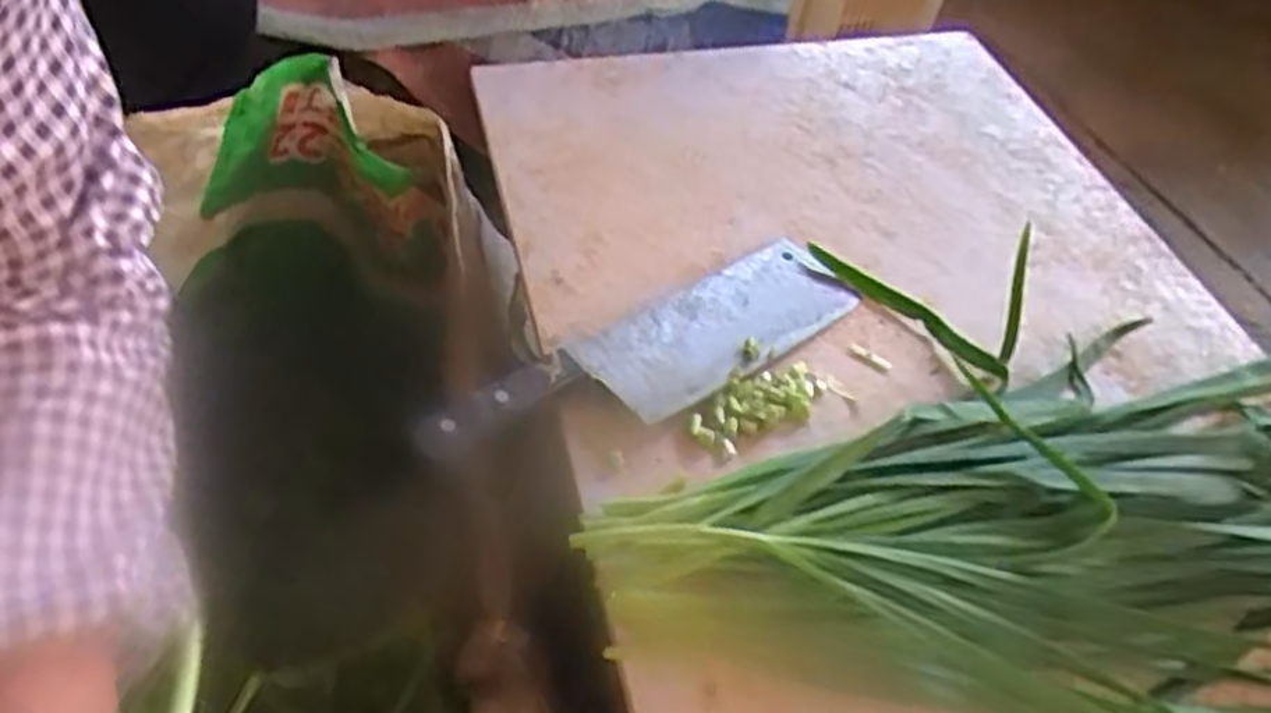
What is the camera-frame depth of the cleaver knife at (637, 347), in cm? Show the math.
Edge pixels: (441, 462), (830, 269)
Actual size parallel to the image plane ≈ 22.2 cm
Apparent size = sqrt((830 - 441)^2 + (462 - 269)^2) = 434 px
Focal length ≈ 990 px
Distance = focal length * actual size / apparent size = 990 * 22.2 / 434 = 50.6 cm
